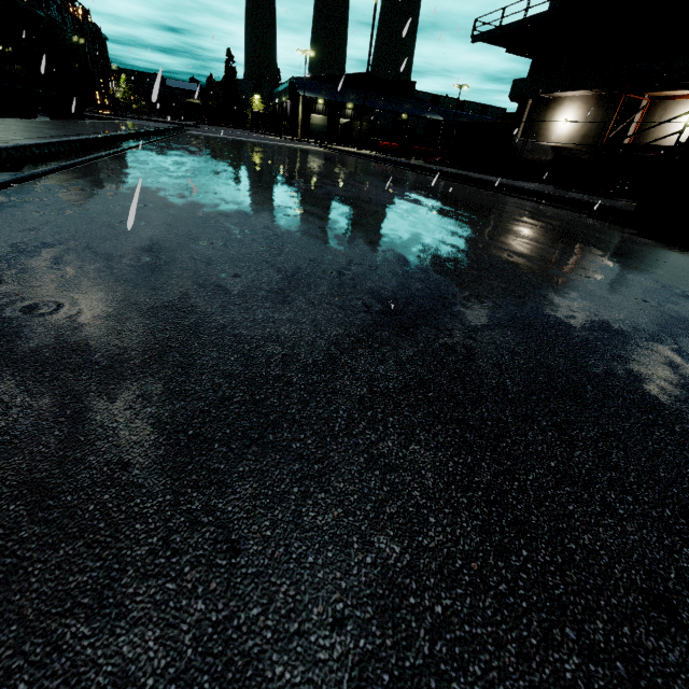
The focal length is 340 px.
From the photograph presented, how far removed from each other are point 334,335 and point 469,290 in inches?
54.3

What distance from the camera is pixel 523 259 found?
12.1 feet

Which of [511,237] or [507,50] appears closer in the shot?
[511,237]

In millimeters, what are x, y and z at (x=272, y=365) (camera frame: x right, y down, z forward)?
(-308, 90, 1482)

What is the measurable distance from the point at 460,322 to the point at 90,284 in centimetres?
215

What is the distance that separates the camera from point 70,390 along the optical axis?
1.21m

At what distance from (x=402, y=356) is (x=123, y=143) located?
11258 millimetres

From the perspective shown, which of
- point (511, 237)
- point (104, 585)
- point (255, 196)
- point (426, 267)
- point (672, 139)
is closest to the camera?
point (104, 585)

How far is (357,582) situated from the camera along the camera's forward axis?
31.1 inches

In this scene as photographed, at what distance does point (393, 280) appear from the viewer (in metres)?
2.62

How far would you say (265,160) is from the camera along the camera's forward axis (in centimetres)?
1098

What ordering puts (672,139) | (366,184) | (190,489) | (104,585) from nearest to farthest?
(104,585) < (190,489) < (366,184) < (672,139)

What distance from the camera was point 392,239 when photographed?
12.4 feet

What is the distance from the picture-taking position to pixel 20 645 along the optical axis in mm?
633

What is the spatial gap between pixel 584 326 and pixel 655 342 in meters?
0.42

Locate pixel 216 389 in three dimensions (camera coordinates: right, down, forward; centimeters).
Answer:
(-48, 17, 131)

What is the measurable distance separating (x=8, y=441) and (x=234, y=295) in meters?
1.23

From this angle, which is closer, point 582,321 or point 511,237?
point 582,321

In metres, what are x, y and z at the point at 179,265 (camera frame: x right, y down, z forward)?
(-1.13, -0.54, 2.35)

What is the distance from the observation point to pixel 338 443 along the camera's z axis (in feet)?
3.77

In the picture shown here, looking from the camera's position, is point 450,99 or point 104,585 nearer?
point 104,585

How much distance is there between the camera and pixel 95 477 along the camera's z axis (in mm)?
937

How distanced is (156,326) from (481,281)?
241 centimetres
